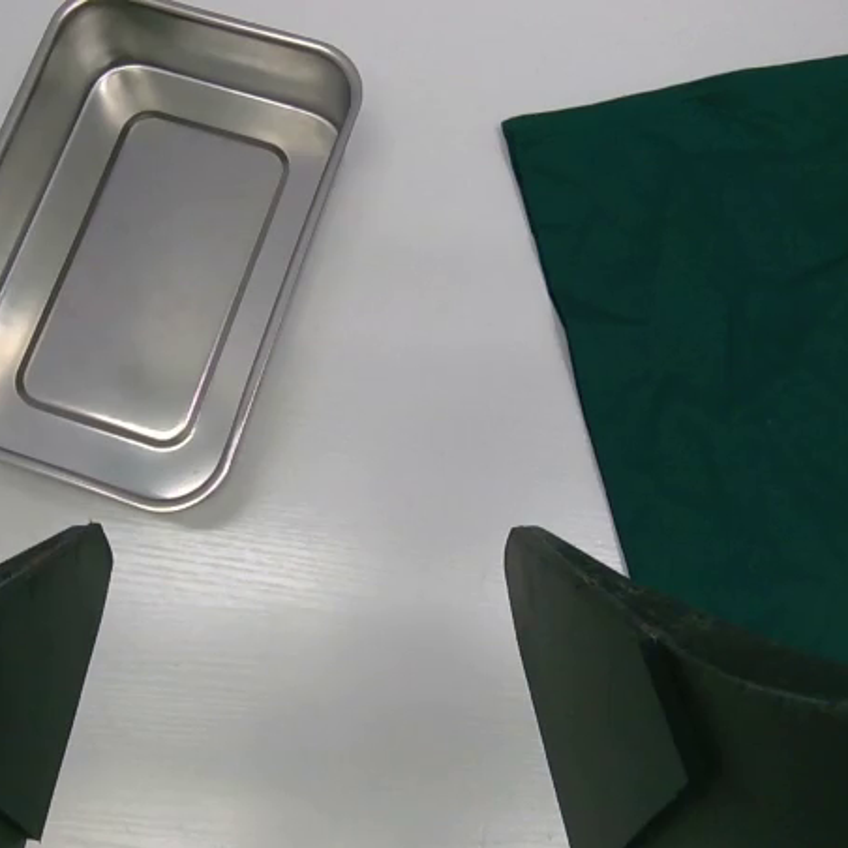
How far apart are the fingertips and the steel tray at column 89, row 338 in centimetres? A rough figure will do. About 26 cm.
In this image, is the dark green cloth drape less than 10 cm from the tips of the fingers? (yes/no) No.
